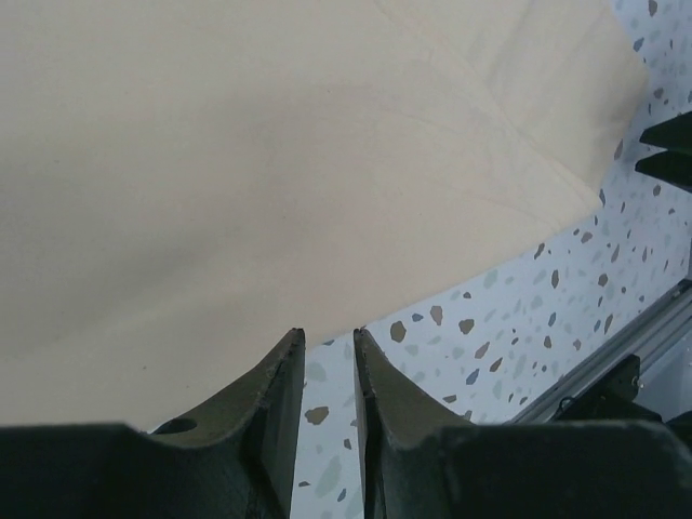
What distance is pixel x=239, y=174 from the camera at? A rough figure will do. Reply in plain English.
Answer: About 0.23 meters.
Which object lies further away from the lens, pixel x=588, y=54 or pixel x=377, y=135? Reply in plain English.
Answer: Pixel x=588, y=54, it's more distant.
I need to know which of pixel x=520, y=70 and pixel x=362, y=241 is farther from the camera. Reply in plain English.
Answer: Pixel x=520, y=70 is more distant.
